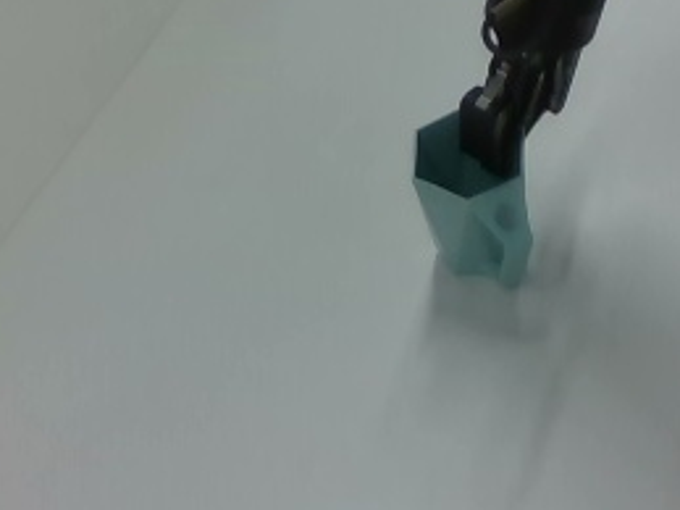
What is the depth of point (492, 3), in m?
1.031
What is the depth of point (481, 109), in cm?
103.6
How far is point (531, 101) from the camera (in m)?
1.062
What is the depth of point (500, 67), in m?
1.037
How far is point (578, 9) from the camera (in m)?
1.003
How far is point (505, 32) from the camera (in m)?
1.026
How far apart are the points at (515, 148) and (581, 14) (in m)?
0.127
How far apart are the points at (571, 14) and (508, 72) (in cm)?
5.7
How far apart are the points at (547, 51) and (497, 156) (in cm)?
8.7
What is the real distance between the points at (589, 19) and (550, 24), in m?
0.027
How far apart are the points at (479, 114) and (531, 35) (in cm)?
6.7
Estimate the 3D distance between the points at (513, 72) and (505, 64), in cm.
0.9
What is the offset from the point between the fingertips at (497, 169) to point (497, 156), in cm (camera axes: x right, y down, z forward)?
-0.4, -0.8, -2.4
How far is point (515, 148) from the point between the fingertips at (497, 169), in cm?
3.0
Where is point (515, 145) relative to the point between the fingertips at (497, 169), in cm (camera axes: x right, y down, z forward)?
0.8, -1.5, -2.8
